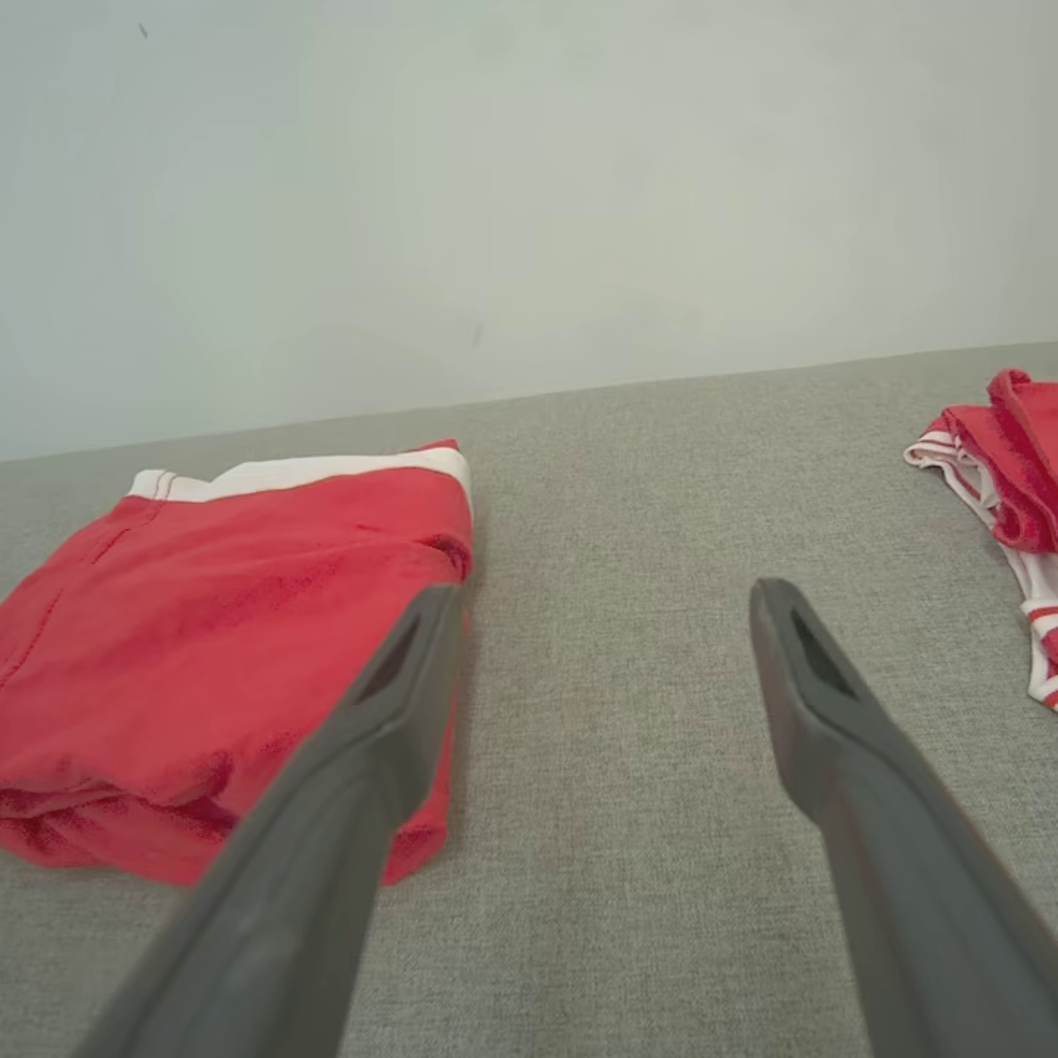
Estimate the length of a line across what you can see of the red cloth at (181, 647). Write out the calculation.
Real size ≈ 16.9 cm
Edges: (3, 846), (353, 457)
Size in pixels = sqrt((353 - 3)^2 + (846 - 457)^2) = 523 px
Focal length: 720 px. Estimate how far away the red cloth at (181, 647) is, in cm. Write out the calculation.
Distance = focal length * real size / size in pixels = 720 * 16.9 / 523 = 23.3 cm
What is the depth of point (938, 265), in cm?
59.9
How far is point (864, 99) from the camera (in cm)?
53.4
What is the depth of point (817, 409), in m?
0.396
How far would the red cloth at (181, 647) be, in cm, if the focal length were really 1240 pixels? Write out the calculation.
Distance = focal length * real size / size in pixels = 1240 * 16.9 / 523 = 40.1 cm
